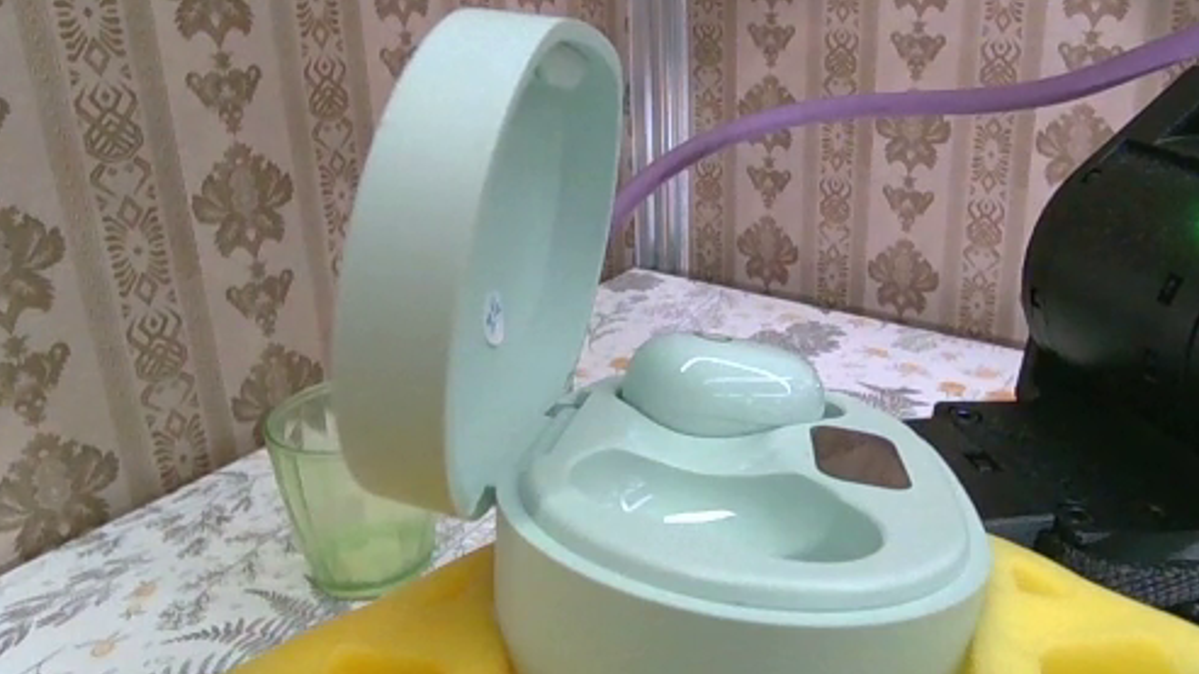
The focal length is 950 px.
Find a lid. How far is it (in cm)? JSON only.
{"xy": [475, 237], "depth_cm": 7.4}
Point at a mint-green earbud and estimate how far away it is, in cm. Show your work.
Pixel: (708, 385)
Endpoints: (621, 385), (820, 385)
Span in the image = 820 - 621 = 199 px
Real span ~ 2.1 cm
Depth = focal length * real span / span in the image = 950 * 2.1 / 199 = 10.0 cm
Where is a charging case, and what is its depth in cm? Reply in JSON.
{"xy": [740, 614], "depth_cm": 6.9}
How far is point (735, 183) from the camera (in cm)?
93.5
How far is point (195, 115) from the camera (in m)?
0.562
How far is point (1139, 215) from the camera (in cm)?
18.6
